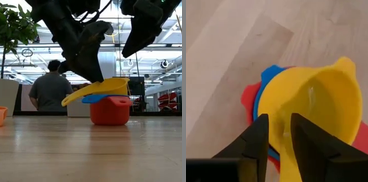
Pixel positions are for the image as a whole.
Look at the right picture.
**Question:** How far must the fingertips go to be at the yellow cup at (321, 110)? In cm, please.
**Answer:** 5.6

